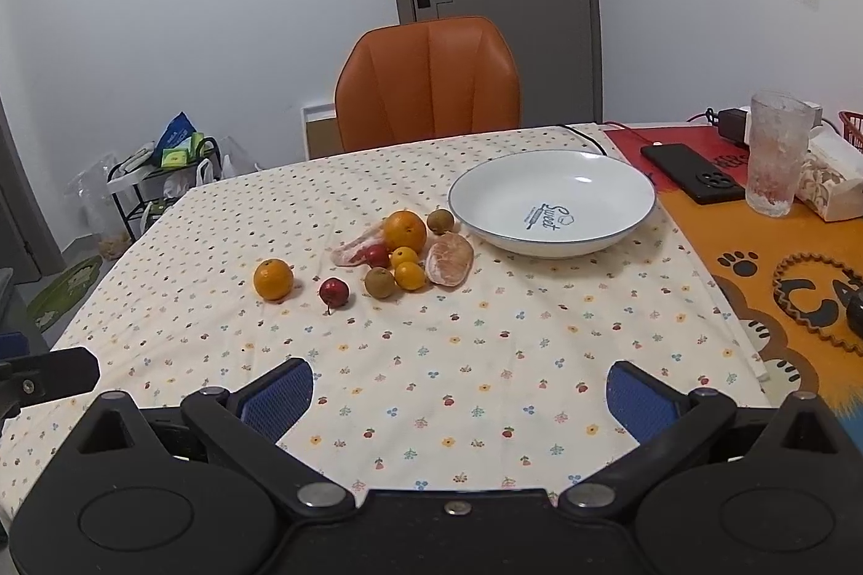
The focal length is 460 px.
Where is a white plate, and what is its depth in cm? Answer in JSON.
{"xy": [545, 204], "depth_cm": 49.7}
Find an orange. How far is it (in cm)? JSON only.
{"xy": [272, 278], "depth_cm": 40.4}
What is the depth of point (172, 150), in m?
1.883
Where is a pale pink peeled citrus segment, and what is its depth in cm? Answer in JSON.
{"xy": [449, 256], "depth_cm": 41.4}
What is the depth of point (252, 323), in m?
0.387
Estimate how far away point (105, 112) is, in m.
1.884
